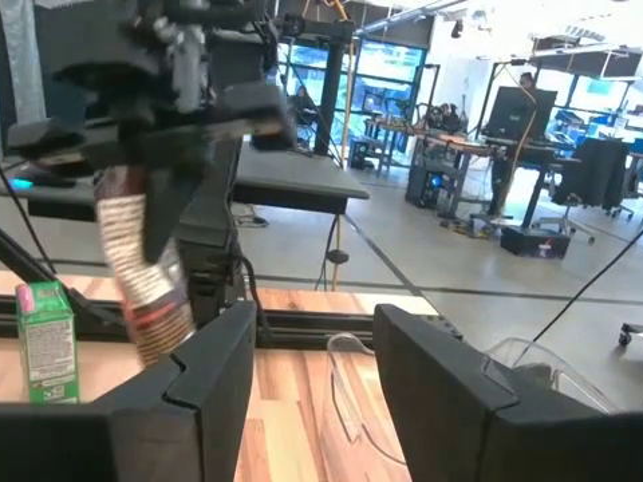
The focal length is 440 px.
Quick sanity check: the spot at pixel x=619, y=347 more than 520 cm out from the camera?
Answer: No.
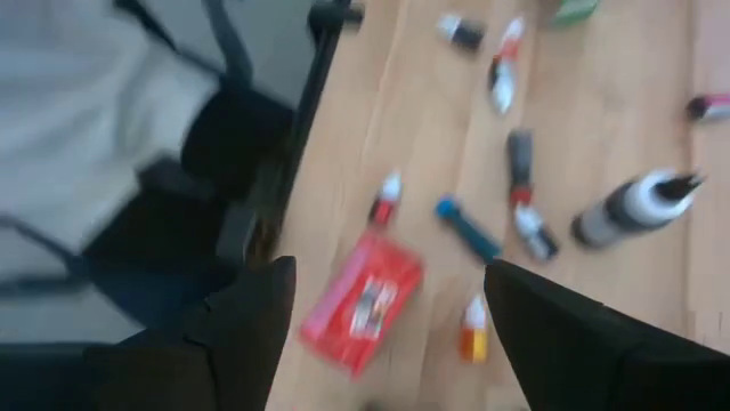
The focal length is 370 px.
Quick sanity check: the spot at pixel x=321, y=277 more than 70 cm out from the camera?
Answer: No.
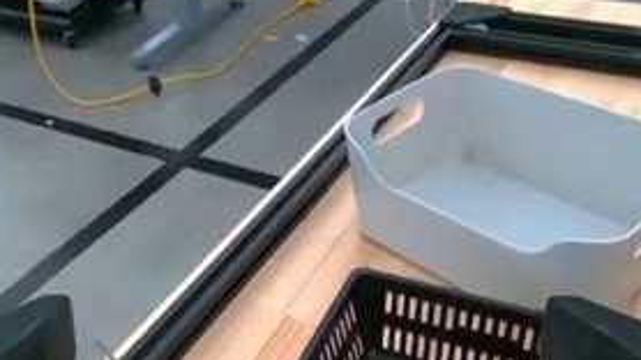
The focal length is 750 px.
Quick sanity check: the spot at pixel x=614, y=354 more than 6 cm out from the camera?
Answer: Yes.
